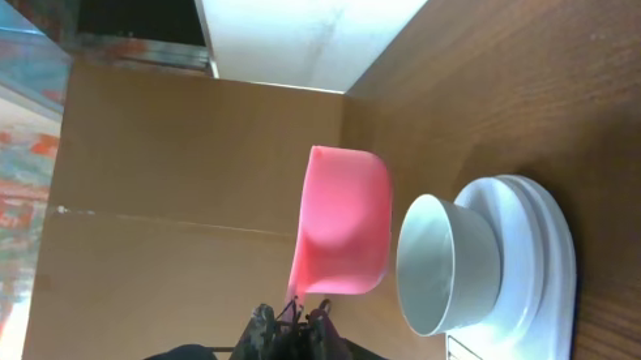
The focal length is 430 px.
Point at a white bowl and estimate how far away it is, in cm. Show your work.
Location: (464, 265)
Edges: (449, 202), (449, 329)
Size in pixels = 329 - 202 = 127 px
Actual size ≈ 9.7 cm
Distance from the camera = focal length * actual size / size in pixels = 430 * 9.7 / 127 = 32.8 cm
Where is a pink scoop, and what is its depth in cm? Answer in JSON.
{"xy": [342, 251], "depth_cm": 11.0}
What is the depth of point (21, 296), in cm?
227.0
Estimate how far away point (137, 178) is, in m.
1.127
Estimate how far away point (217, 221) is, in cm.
113.6
